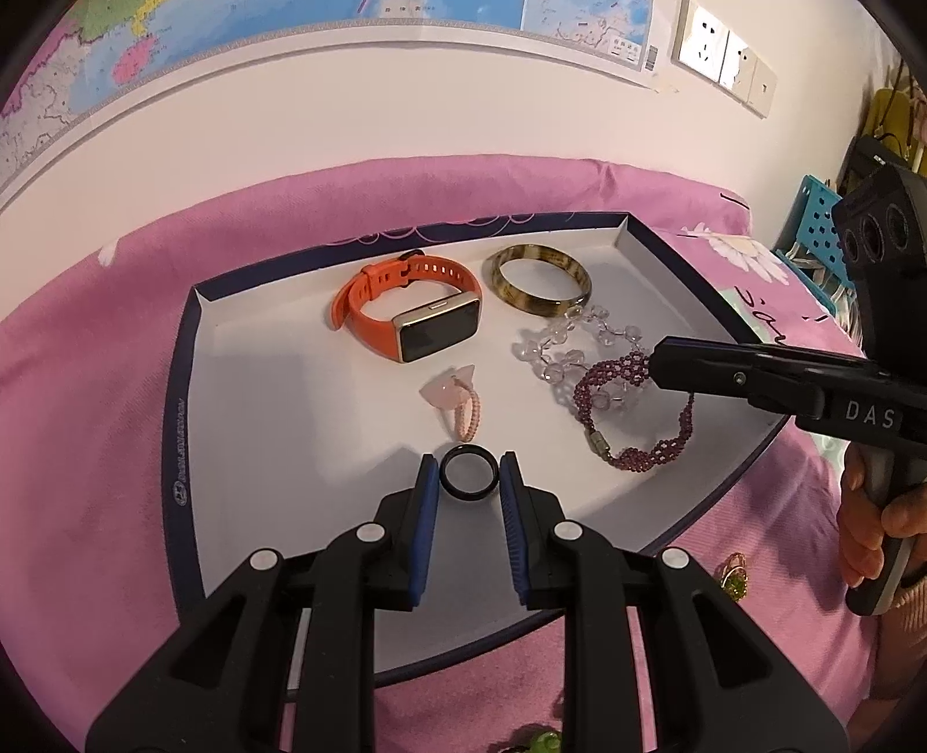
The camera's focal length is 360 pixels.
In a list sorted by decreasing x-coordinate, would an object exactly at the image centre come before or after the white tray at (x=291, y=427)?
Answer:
Before.
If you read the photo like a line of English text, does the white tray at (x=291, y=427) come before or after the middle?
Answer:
Before.
